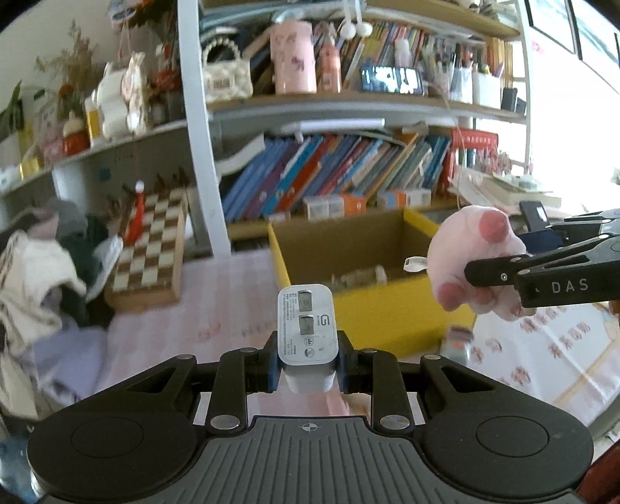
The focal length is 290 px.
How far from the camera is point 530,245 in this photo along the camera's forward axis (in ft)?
0.600

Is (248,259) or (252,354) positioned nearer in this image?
(252,354)

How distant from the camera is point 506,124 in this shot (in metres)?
0.738

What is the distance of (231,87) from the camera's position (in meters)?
0.483

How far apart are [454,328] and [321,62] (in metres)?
0.571

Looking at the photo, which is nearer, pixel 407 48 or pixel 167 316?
pixel 167 316

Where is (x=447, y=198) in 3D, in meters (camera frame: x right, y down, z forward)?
(0.397, -0.199, 0.760)

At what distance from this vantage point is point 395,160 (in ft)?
2.299

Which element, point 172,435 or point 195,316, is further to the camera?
point 195,316

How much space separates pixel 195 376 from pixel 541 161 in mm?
1083

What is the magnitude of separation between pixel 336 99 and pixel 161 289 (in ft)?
1.720

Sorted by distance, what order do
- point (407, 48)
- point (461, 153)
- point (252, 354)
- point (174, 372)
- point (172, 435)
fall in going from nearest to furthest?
point (172, 435), point (174, 372), point (252, 354), point (407, 48), point (461, 153)

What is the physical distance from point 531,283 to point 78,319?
561mm

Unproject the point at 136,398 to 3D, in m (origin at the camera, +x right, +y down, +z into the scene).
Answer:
(-0.048, 0.036, 0.062)

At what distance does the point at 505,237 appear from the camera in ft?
0.528

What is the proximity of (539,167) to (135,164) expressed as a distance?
131.2cm

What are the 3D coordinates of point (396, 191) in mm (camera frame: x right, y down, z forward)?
(220, -195, 708)

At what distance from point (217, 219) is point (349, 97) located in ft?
1.296

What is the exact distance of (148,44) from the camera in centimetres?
50.7

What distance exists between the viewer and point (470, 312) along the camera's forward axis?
12.87 inches

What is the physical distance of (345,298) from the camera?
26.4cm

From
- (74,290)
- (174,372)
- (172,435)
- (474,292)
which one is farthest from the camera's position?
(74,290)

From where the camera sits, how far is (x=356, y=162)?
68.6 cm
